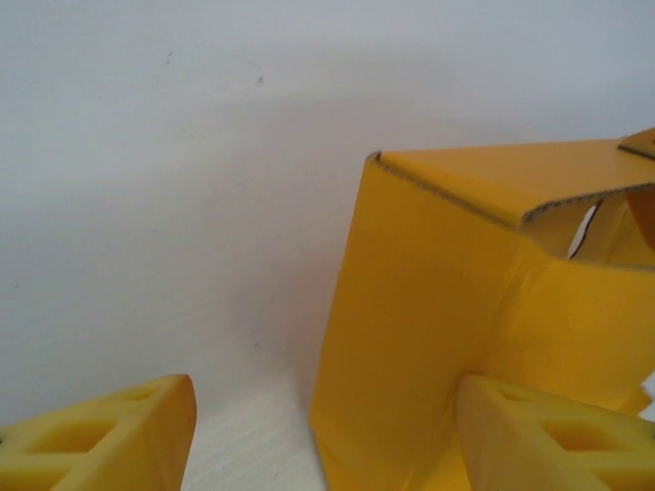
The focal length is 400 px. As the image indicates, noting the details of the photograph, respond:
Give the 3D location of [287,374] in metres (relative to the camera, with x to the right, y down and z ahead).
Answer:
(-0.014, 0.048, 0.149)

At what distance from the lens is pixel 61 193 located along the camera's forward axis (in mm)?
132

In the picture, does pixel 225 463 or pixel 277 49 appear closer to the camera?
pixel 225 463

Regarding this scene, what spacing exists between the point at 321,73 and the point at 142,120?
3.50 inches

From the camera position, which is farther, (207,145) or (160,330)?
(207,145)

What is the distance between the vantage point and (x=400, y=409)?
0.100 meters

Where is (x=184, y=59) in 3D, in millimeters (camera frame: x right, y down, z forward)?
(-58, -77, 165)

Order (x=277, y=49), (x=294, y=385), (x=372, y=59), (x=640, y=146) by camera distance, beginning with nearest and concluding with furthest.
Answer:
(x=640, y=146), (x=294, y=385), (x=277, y=49), (x=372, y=59)

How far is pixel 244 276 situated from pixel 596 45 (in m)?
0.369

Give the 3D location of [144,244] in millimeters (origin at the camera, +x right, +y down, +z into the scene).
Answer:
(-62, 0, 139)

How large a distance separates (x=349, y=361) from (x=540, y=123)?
23.9 cm

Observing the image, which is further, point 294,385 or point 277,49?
point 277,49

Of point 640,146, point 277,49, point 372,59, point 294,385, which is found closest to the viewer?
point 640,146

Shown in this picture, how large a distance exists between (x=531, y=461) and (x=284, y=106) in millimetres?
160

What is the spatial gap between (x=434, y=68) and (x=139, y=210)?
7.26 inches

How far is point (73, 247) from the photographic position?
0.129 metres

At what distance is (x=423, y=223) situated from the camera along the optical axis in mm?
82

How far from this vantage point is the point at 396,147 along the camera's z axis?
20.3 cm

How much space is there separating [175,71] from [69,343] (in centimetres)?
11.0

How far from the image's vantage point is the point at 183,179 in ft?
0.497

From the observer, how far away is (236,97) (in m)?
0.171

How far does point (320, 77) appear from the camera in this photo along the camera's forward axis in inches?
7.65

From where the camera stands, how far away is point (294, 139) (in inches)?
7.00
